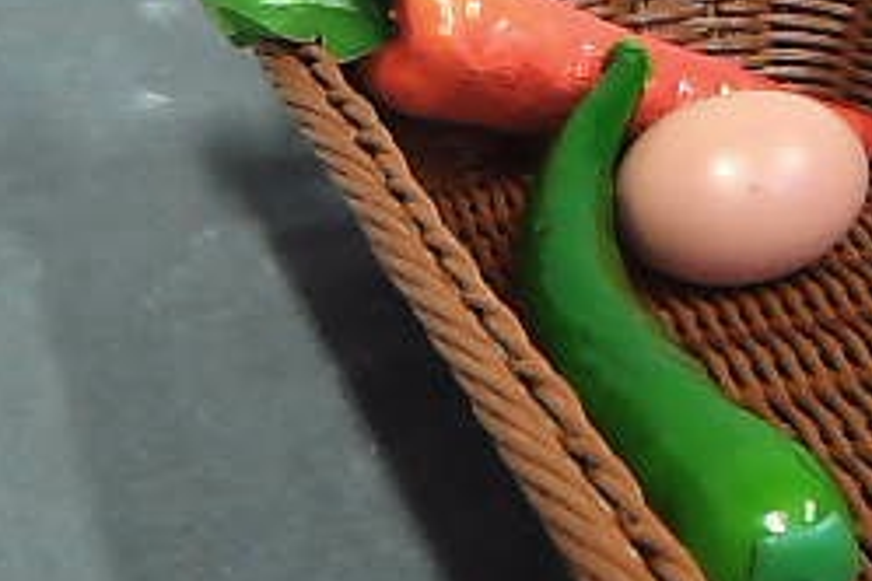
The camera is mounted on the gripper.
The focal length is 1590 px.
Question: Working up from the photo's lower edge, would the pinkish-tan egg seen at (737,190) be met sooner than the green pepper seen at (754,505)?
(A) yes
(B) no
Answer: B

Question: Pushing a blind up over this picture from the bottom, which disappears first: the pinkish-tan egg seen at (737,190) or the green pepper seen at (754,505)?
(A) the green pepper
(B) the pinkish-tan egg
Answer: A

